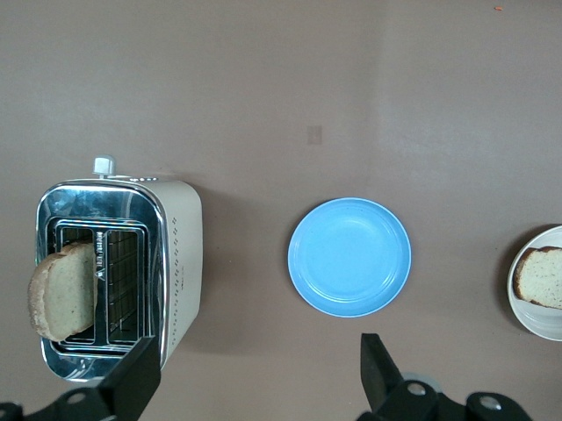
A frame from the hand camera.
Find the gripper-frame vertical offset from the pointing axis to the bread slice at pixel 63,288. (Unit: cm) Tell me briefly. Move 3.8 centimetres down.
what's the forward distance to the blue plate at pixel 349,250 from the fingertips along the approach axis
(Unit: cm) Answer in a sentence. The gripper's remaining advance to be level with the blue plate at pixel 349,250 is 39.7 centimetres.
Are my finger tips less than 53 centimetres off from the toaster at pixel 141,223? yes
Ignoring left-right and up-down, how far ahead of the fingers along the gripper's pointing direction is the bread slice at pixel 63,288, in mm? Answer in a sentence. The forward offset of the bread slice at pixel 63,288 from the gripper's fingertips along the approach axis is 205 millimetres.
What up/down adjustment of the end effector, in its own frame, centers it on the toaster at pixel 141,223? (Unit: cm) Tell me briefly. Move 3.3 centimetres up.
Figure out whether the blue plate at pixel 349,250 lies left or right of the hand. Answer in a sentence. Relative to the end effector, the blue plate at pixel 349,250 falls on the right.
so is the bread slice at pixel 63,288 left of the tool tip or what yes
